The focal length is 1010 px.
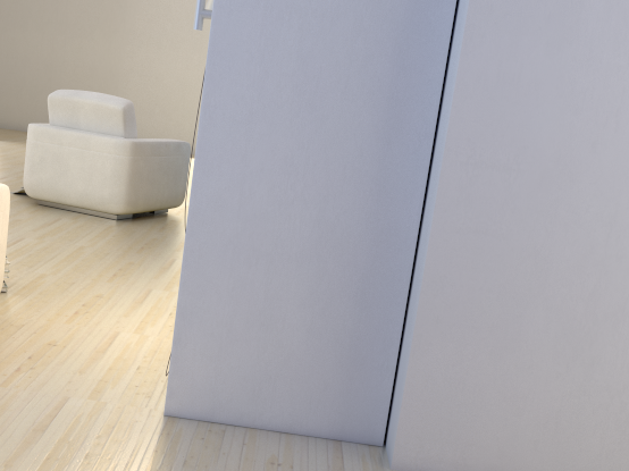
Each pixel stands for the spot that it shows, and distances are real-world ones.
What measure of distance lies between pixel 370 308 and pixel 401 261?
18 cm

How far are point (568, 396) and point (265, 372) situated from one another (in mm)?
929

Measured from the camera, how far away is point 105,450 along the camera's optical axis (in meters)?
2.86

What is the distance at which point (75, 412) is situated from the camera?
3.13 metres

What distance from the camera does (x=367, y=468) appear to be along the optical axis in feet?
9.95

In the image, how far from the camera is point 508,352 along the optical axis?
3.00 meters

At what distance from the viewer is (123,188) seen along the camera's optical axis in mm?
6910

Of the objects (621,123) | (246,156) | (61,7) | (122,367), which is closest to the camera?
(621,123)

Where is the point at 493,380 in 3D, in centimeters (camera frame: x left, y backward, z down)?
(-53, -301, 43)

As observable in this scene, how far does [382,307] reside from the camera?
3.17 metres

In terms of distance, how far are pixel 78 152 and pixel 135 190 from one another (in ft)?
1.55

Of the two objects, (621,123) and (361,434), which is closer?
(621,123)

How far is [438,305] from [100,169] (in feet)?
14.5

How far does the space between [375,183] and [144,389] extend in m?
1.09

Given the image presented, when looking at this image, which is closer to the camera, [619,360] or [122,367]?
[619,360]

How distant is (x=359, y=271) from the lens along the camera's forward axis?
3155 millimetres

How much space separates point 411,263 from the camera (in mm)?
3152

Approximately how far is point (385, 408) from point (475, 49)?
45.3 inches

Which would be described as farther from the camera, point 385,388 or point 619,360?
point 385,388

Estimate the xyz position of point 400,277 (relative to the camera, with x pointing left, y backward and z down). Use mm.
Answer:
(-266, -3160, 132)

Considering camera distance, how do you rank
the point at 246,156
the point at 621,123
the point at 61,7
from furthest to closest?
the point at 61,7 > the point at 246,156 > the point at 621,123

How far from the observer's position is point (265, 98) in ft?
10.1

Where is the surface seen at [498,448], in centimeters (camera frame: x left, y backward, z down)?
(-55, -304, 64)
